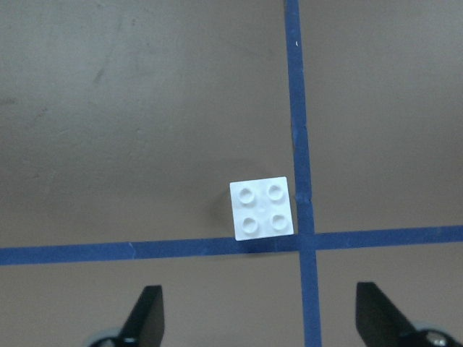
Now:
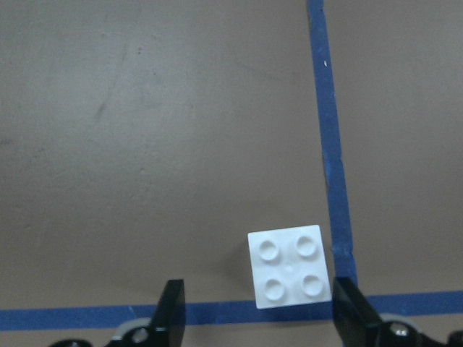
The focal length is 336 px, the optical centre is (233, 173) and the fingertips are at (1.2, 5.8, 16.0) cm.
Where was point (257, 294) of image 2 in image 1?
[236, 229]
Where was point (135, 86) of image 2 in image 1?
[130, 55]
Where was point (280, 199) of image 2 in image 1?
[255, 156]
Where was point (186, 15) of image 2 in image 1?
out of view
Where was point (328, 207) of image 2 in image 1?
[293, 164]
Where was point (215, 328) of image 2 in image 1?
[200, 259]
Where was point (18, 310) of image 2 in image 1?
[32, 247]
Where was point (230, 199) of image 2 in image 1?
[214, 156]
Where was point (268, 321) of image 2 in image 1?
[243, 253]
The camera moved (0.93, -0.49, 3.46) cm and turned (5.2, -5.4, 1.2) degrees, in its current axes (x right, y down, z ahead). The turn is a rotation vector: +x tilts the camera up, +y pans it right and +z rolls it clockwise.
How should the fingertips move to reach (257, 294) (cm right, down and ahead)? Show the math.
Match in image 1: (236, 229)
Lens distortion: small
Corrected for the turn = (236, 229) rotated by (-5.2, 5.4, -1.2) degrees = (270, 261)
Shift in y = 261 - 294 = -33 px
Pixels from centre = 261 - 173 = 88 px
Depth = (focal length × move down - pixels from centre × move ahead) / shift = (336 × (-0.49) - 88 × 3.46) / (-33) = (-164.64 - 304.48) / (-33) = -469.12 / (-33) = 14.2 cm
Right of the camera = (x - centre x) × depth / focal length = (257 - 233) × 14.2 / 336 = 1.0 cm
Down from the camera = (y - centre y) × depth / focal length = (294 - 173) × 14.2 / 336 = 5.1 cm
From the fingertips = (right, down, depth) - fingertips = (1.0, 5.1, 14.2) - (1.2, 5.8, 16.0) = (-0.2, -0.7, -1.8) cm
Between the fingers? yes
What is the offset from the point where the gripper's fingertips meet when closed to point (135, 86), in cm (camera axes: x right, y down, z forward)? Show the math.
Match in image 1: (130, 55)
Lens distortion: small
Corrected for the turn = (130, 55) rotated by (-5.2, 5.4, -1.2) degrees = (164, 92)
Shift in x = 164 - 135 = 29 px
Pixels from centre = 164 - 233 = -69 px
Depth = (focal length × move right - pixels from centre × move ahead) / shift = (336 × 0.93 - (-69) × 3.46) / 29 = (312.48 - (-238.74)) / 29 = 551.22 / 29 = 19.0 cm
Right of the camera = (x - centre x) × depth / focal length = (135 - 233) × 19.0 / 336 = -5.5 cm
Down from the camera = (y - centre y) × depth / focal length = (86 - 173) × 19.0 / 336 = -4.9 cm
From the fingertips = (right, down, depth) - fingertips = (-5.5, -4.9, 19.0) - (1.2, 5.8, 16.0) = (-6.7, -10.7, 3.0) cm
Between the fingers? no
